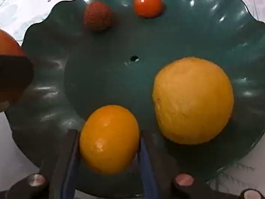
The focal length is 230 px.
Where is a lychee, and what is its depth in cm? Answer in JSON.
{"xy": [97, 15], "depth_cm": 22.7}
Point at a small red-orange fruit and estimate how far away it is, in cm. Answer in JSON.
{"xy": [148, 4], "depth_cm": 22.5}
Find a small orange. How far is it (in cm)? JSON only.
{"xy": [110, 139], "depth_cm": 10.0}
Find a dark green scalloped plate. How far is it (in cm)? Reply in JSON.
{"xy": [202, 35], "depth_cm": 20.5}
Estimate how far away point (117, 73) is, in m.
0.198
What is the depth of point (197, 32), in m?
0.210
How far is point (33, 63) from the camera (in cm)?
21.7
